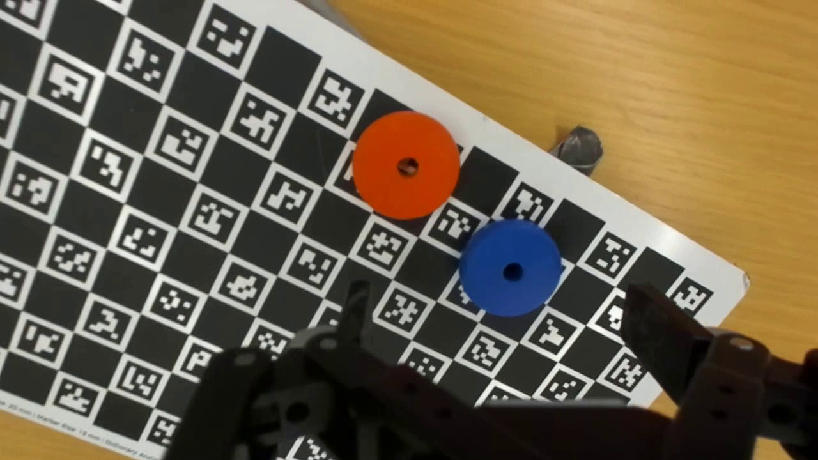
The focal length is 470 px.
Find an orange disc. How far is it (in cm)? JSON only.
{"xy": [404, 157], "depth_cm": 15.8}
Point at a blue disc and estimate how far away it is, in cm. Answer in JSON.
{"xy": [509, 259], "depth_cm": 17.1}
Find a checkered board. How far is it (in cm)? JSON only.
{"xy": [194, 234], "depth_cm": 17.4}
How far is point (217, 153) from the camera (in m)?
0.165
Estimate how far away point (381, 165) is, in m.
0.159
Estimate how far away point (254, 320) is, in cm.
18.7
